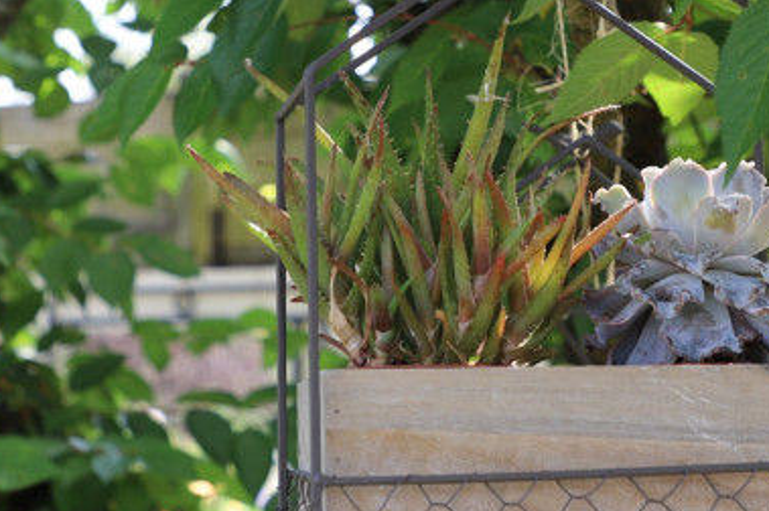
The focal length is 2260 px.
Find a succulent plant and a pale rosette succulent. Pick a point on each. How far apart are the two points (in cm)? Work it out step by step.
Succulent plant: pixel (429, 244), depth ≈ 108.4 cm
Pale rosette succulent: pixel (701, 270), depth ≈ 106.6 cm
Difference in the image plane ≈ 12.8 cm
Depth difference = 108.4 - 106.6 = 1.8 cm
Straight-line distance = sqrt(difference in the image plane^2 + depth difference^2) = sqrt(12.8^2 + 1.8^2) = 12.9 cm
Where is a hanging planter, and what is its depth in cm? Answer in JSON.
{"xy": [512, 410], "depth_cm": 100.5}
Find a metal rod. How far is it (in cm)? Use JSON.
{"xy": [601, 471], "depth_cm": 100.4}
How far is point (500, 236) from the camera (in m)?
1.086
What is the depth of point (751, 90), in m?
0.967
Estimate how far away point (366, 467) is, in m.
0.999
